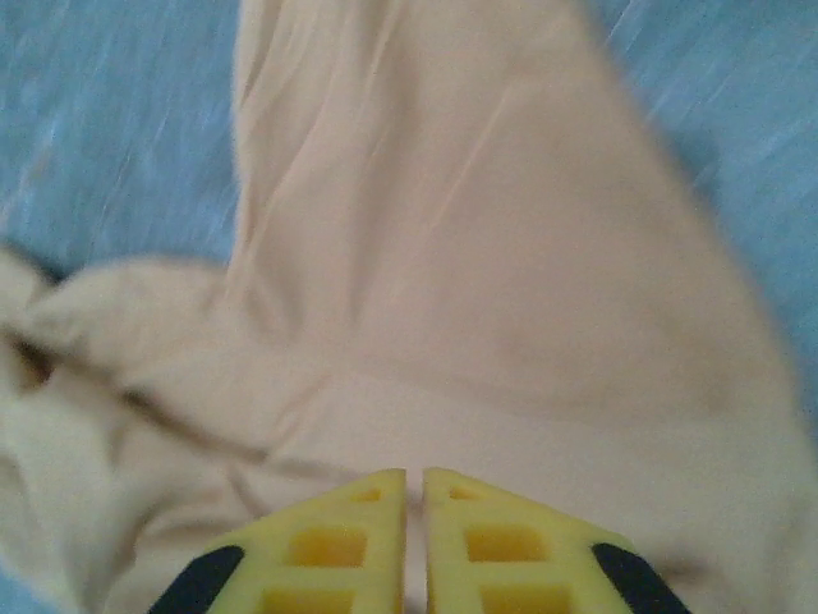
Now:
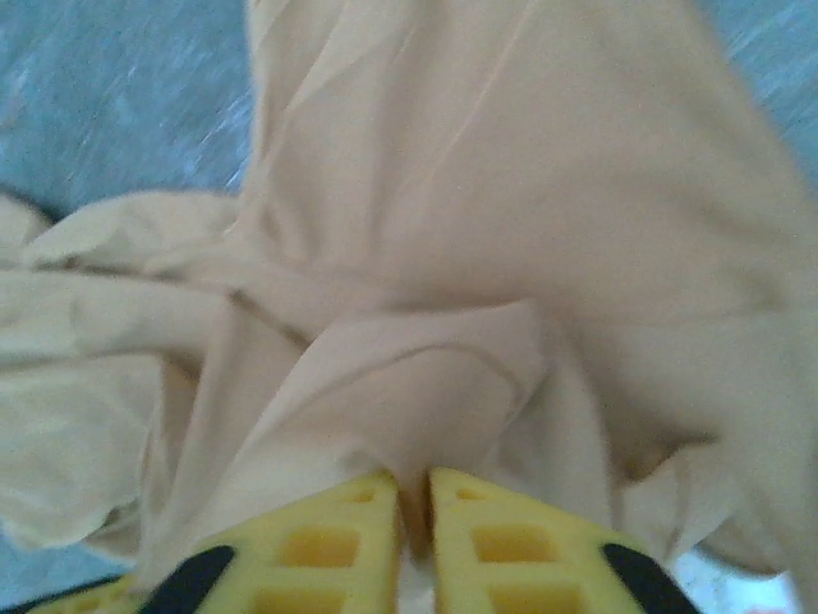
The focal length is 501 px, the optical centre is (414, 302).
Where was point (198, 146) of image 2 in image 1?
[225, 204]
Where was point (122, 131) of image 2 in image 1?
[148, 186]
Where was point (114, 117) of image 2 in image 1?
[141, 172]
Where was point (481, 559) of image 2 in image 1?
on the gripper
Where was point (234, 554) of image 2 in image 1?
on the gripper
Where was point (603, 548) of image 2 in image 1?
on the gripper
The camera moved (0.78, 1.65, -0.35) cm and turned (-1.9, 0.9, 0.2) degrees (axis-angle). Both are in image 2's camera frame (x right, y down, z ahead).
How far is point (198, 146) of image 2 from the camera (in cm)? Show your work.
Same point in image 1: (225, 204)
Lens distortion: small
Corrected for the turn = (225, 204) rotated by (1.9, -0.9, -0.2) degrees = (214, 187)
Shift in y = 187 - 146 = 41 px
Pixels from centre = 187 - 302 = -115 px
Depth = (focal length * move down - pixels from centre * move ahead) / shift = (501 * 1.65 - (-115) * (-0.35)) / 41 = (826.65 - 40.25) / 41 = 786.4 / 41 = 19.2 cm
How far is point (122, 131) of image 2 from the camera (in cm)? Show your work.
Same point in image 1: (148, 186)
Lens distortion: small
Corrected for the turn = (148, 186) rotated by (1.9, -0.9, -0.2) degrees = (135, 168)
Shift in y = 168 - 131 = 37 px
Pixels from centre = 168 - 302 = -134 px
Depth = (focal length * move down - pixels from centre * move ahead) / shift = (501 * 1.65 - (-134) * (-0.35)) / 37 = (826.65 - 46.9) / 37 = 779.75 / 37 = 21.1 cm
